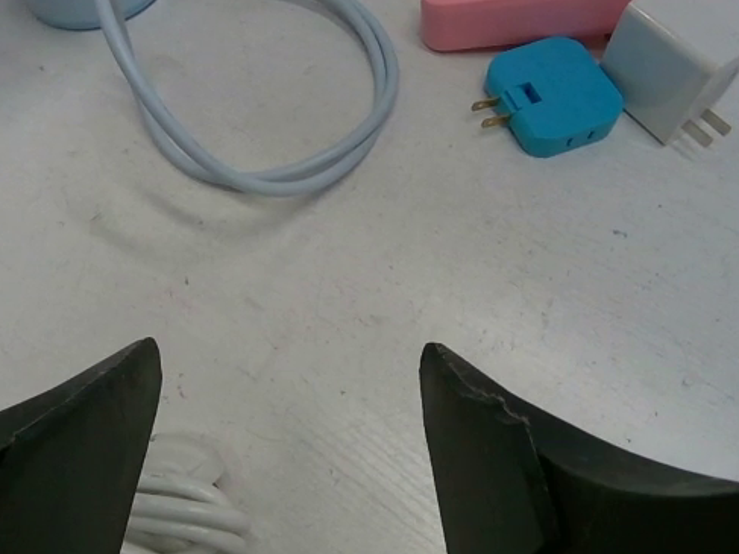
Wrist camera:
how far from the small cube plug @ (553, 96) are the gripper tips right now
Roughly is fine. ~10 inches.
